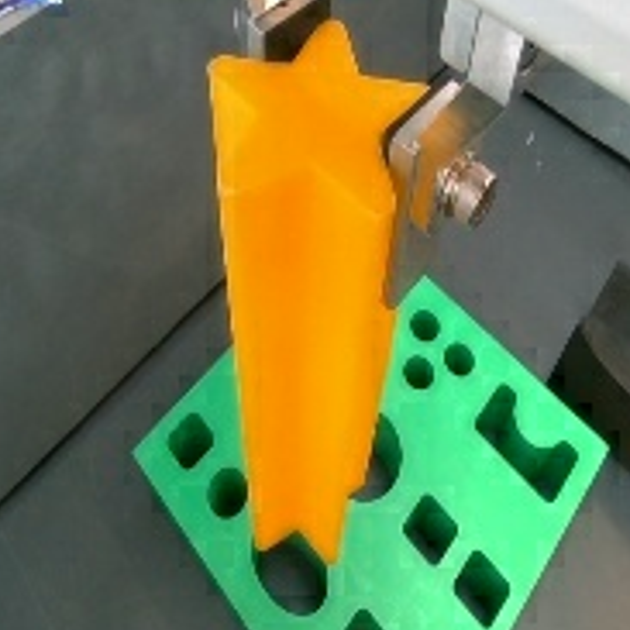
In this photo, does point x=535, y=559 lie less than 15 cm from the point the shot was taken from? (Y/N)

N

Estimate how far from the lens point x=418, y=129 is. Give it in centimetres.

11.2 cm

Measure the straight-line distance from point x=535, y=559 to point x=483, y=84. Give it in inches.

11.0 in

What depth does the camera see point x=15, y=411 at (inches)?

15.2 in

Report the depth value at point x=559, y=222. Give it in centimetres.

51.1 cm

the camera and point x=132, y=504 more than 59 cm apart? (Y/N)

N

